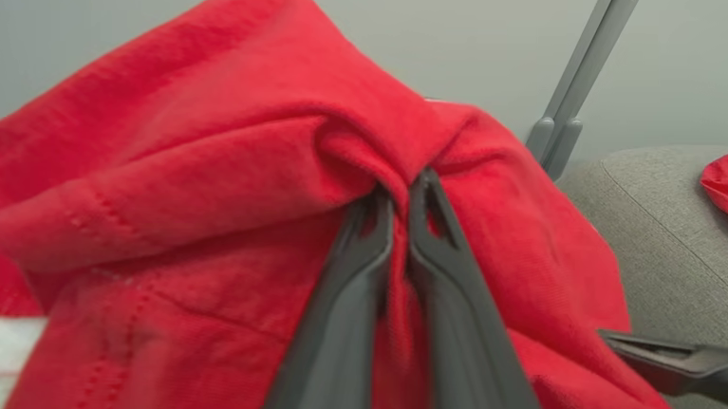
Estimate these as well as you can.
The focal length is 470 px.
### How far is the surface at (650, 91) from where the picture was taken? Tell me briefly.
From the lens, the surface at (650, 91) is about 827 millimeters away.

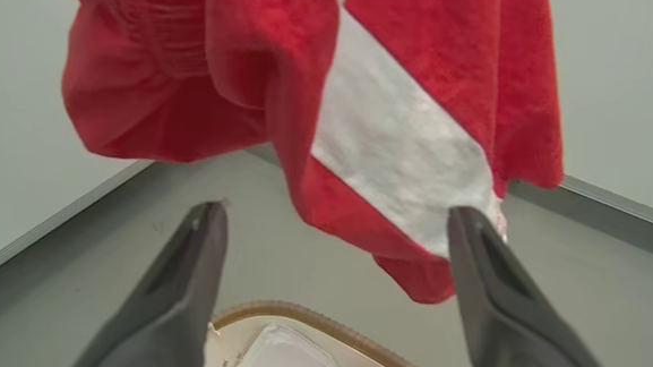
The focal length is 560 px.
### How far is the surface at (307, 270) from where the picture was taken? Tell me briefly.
From the lens, the surface at (307, 270) is about 673 millimeters away.

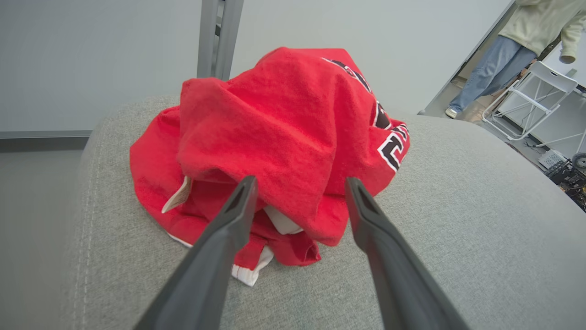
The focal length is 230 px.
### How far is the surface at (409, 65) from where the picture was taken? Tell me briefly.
From the lens, the surface at (409, 65) is about 802 millimeters away.

